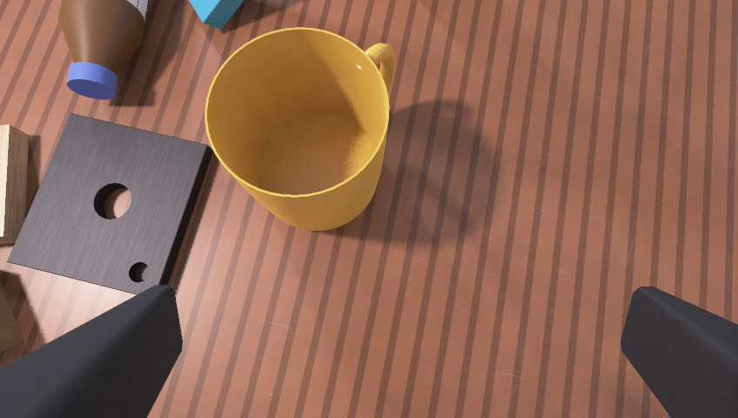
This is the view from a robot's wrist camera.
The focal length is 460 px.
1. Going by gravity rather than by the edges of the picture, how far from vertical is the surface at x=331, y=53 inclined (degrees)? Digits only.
0
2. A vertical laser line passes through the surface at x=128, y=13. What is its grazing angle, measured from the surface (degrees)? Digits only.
24
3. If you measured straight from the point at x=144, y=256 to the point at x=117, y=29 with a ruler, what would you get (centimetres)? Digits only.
16.2
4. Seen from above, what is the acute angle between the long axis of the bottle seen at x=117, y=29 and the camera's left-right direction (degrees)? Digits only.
89
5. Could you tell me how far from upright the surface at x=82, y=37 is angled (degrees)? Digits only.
66
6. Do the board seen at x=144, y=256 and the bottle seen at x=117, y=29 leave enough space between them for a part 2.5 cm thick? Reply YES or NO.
NO
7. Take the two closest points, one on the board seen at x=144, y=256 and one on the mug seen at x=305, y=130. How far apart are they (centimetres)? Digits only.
3.5
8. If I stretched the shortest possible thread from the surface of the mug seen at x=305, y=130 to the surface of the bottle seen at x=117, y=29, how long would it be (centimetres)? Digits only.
10.8
